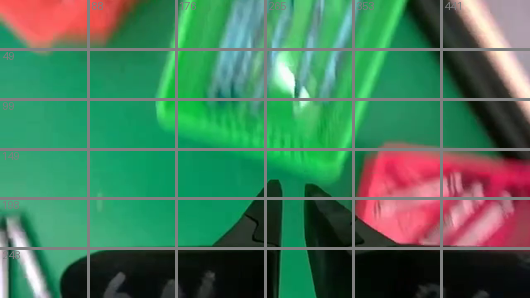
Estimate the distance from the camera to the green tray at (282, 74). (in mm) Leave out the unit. 197
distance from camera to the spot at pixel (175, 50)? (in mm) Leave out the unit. 163
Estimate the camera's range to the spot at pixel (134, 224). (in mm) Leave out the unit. 225
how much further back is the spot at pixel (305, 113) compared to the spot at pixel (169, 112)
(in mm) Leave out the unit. 28
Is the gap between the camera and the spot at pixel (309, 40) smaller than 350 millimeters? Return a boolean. true
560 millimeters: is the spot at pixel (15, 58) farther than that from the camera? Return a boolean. false
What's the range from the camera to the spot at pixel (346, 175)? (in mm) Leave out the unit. 210
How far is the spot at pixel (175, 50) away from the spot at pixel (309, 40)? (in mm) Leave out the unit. 93
